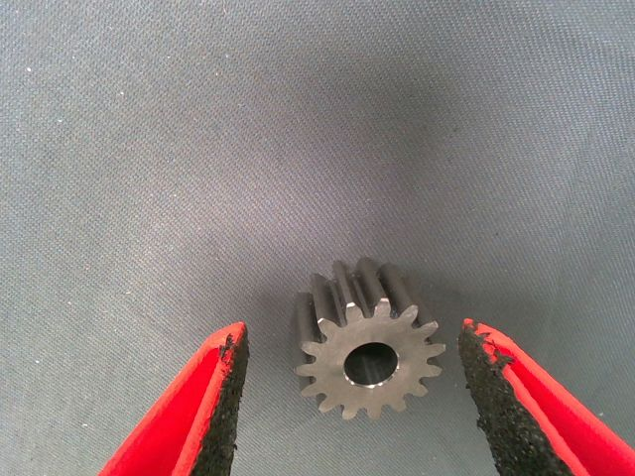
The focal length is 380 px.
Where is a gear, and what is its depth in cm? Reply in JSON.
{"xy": [367, 322], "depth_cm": 10.2}
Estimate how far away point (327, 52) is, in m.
0.100
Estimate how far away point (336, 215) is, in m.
0.117
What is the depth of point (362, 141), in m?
0.110
